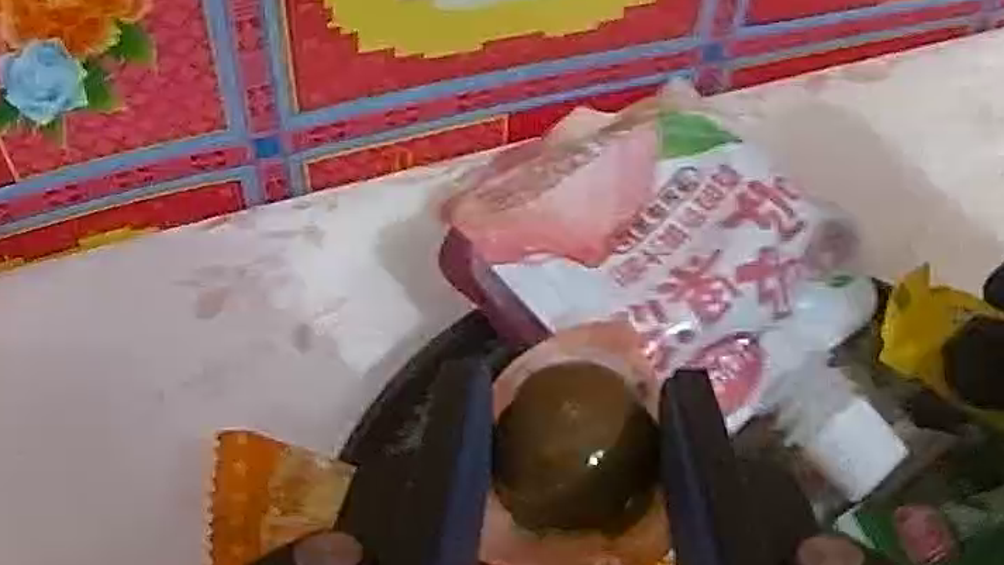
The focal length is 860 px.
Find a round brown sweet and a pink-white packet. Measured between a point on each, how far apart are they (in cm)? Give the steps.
Round brown sweet: at (573, 450), depth ≈ 11.1 cm
Pink-white packet: at (652, 220), depth ≈ 17.1 cm
Offset in the image plane ≈ 3.2 cm
Depth offset = 17.1 − 11.1 = 6.0 cm
Distance = √(offset in the image plane² + depth offset²) = √(3.2² + 6.0²) = 6.8 cm
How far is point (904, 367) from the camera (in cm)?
16.4
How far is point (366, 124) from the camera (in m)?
0.246
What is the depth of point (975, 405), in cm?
14.5
